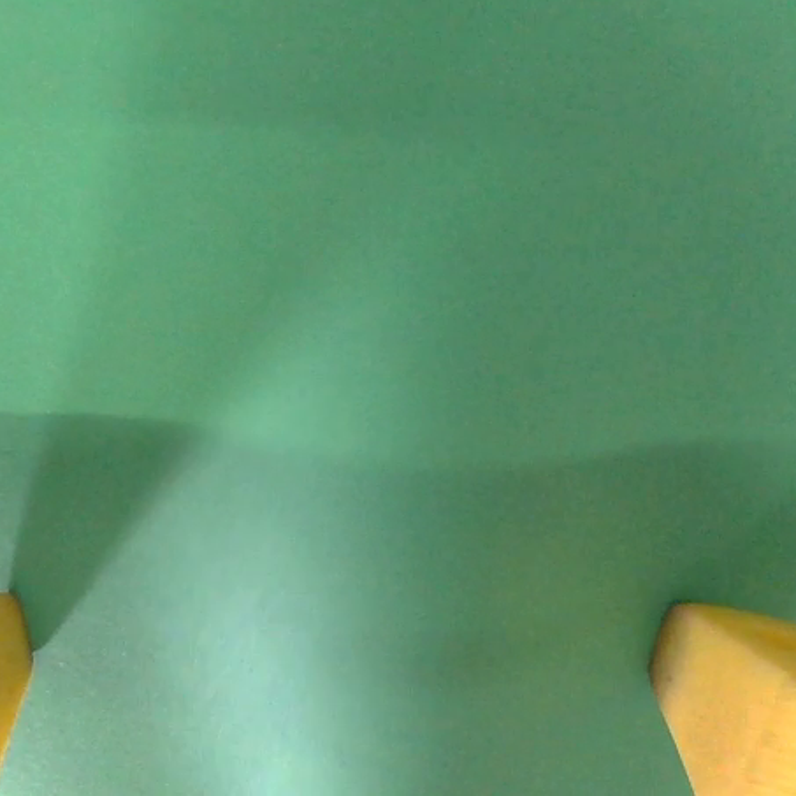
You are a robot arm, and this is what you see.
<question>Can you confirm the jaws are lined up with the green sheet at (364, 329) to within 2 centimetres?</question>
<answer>no</answer>
